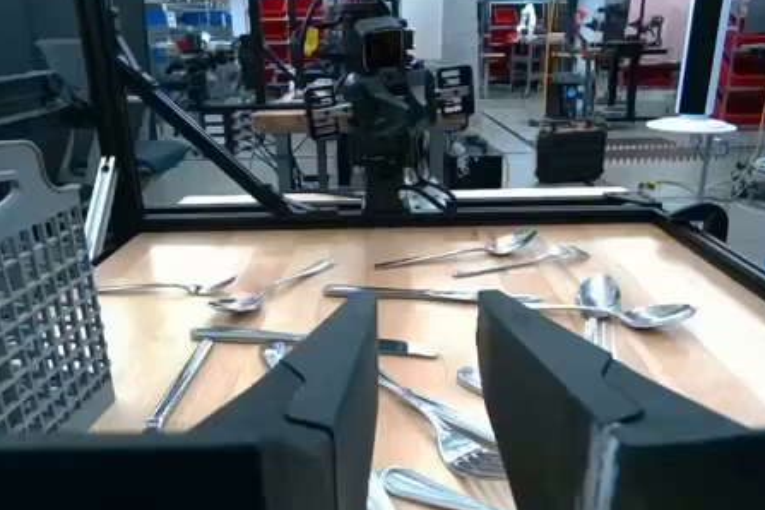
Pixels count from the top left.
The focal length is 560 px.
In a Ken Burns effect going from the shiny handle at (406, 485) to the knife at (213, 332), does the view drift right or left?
left
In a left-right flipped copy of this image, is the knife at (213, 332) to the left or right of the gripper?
right
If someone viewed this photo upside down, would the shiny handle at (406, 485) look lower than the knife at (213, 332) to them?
no
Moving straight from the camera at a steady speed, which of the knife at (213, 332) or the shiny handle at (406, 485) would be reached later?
the knife
